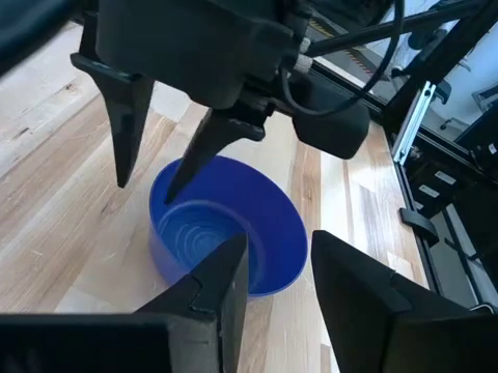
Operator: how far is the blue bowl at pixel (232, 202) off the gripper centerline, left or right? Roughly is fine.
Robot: For the blue bowl at pixel (232, 202): 0.03 metres to the left.
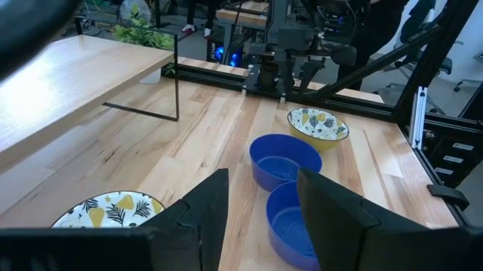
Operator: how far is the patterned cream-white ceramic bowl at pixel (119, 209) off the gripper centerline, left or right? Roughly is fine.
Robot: For the patterned cream-white ceramic bowl at pixel (119, 209): 0.16 metres to the left.
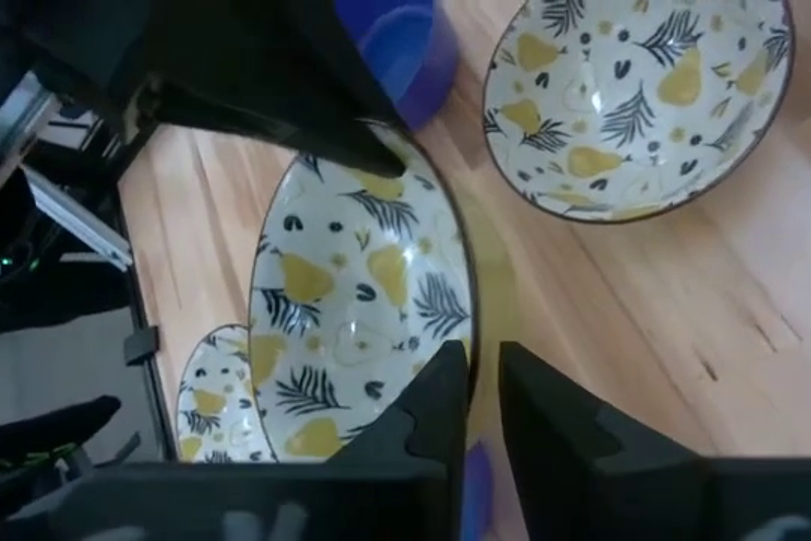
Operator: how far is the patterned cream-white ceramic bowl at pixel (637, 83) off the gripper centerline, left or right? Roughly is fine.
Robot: For the patterned cream-white ceramic bowl at pixel (637, 83): 0.09 metres to the right.
